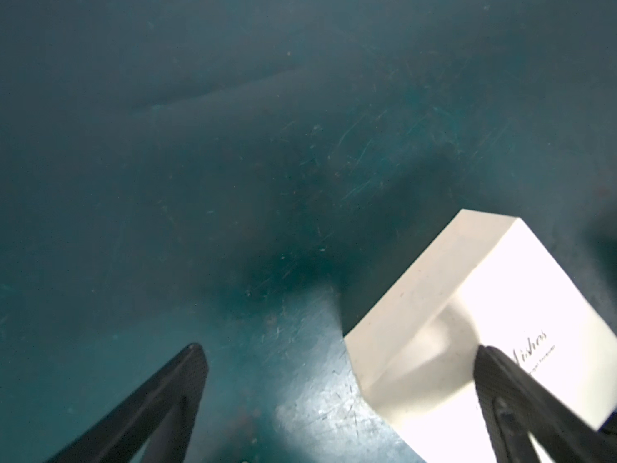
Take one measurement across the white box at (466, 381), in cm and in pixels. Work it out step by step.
True size: about 7.6 cm
Endpoints: (406, 441), (570, 279)
Apparent size = sqrt((570 - 406)^2 + (441 - 279)^2) = 231 px
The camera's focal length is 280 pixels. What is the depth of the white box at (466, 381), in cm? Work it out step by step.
Depth = focal length * true size / apparent size = 280 * 7.6 / 231 = 9.2 cm
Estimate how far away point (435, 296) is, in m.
0.097
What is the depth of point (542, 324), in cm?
9.6
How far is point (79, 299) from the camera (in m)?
0.111
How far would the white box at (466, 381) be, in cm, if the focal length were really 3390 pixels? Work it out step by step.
Depth = focal length * true size / apparent size = 3390 * 7.6 / 231 = 111.5 cm
